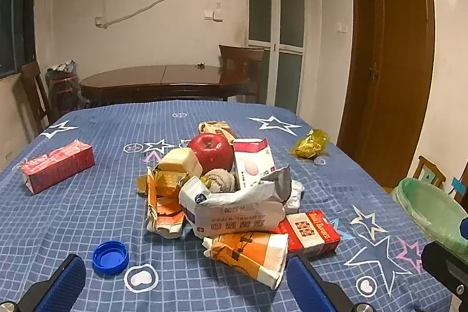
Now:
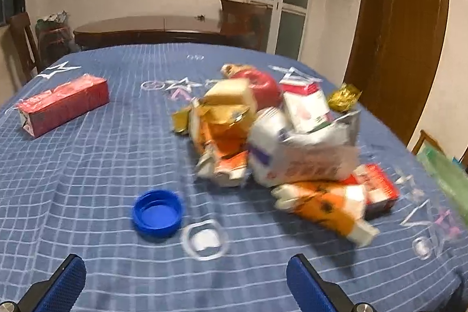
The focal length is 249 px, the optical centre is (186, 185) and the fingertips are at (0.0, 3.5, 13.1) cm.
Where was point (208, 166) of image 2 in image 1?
[150, 223]
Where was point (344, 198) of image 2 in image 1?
[267, 245]
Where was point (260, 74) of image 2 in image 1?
[215, 137]
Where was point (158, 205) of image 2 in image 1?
[112, 251]
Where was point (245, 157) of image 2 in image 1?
[183, 214]
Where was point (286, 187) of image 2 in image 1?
[206, 240]
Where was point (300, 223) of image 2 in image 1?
[223, 268]
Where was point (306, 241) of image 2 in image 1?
[226, 283]
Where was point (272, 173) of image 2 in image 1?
[199, 228]
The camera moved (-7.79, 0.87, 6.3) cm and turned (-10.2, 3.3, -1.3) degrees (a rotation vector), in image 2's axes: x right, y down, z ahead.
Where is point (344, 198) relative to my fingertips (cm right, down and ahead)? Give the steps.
Match in image 1: (267, 245)
Lens distortion: too large to triangulate
Depth: about 19.4 cm
Right of the camera: about 14.5 cm
Down from the camera: about 1.2 cm
Offset = (right, down, depth) - fingertips = (14.5, 1.2, 19.4) - (0.0, 3.5, 13.1) = (14.5, -2.3, 6.3) cm
Is that point where the fingertips would close? no
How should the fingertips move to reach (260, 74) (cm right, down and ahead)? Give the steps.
Match in image 1: (215, 137)
Lens distortion: too large to triangulate
Depth: about 30.1 cm
Right of the camera: about 10.0 cm
Down from the camera: about -14.9 cm
Offset = (right, down, depth) - fingertips = (10.0, -14.9, 30.1) - (0.0, 3.5, 13.1) = (10.0, -18.4, 17.0) cm
Is that point where the fingertips would close? no
